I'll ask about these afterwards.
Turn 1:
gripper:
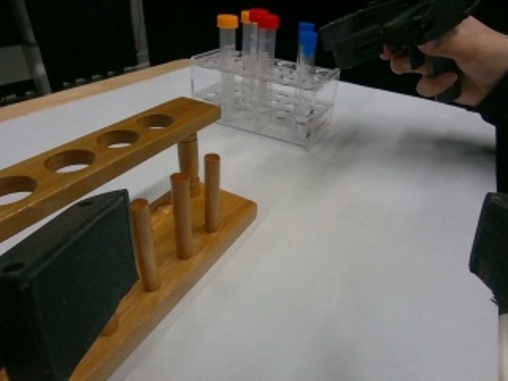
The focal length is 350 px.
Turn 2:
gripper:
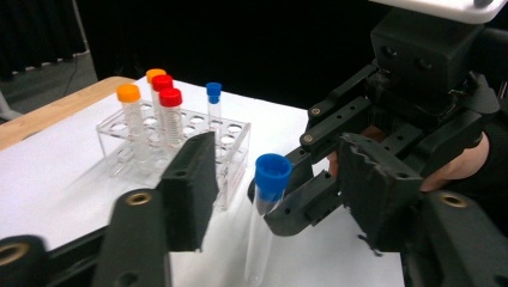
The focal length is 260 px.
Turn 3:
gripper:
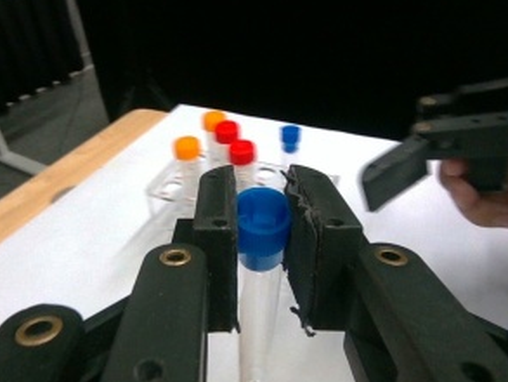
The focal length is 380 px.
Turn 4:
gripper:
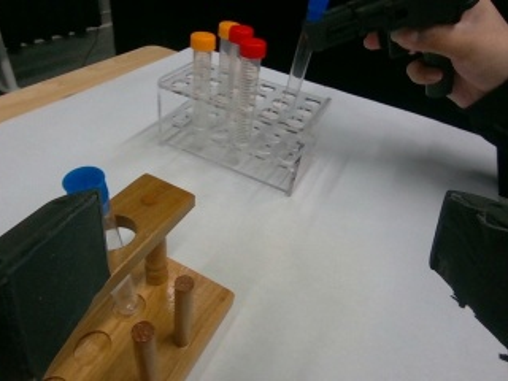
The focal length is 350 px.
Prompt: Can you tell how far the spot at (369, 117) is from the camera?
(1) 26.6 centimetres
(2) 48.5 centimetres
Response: (2) 48.5 centimetres

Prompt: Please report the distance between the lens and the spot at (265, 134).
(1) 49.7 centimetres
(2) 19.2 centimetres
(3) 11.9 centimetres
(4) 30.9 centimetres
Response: (4) 30.9 centimetres

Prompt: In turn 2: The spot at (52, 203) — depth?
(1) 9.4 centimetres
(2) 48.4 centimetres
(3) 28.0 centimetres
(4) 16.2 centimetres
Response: (3) 28.0 centimetres

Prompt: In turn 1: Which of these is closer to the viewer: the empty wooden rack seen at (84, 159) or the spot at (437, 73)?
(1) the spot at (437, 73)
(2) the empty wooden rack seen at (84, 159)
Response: (2) the empty wooden rack seen at (84, 159)

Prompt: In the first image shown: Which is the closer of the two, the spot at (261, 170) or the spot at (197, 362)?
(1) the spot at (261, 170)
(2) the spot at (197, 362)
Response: (2) the spot at (197, 362)

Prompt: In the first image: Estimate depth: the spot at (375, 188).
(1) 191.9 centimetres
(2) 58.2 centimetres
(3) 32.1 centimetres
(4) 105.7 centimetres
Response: (3) 32.1 centimetres

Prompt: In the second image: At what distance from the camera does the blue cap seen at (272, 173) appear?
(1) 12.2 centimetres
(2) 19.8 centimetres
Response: (1) 12.2 centimetres

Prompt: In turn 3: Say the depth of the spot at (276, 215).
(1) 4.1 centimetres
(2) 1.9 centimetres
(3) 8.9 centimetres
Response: (3) 8.9 centimetres

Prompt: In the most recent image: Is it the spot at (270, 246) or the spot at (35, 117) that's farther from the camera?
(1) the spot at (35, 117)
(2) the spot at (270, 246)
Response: (1) the spot at (35, 117)

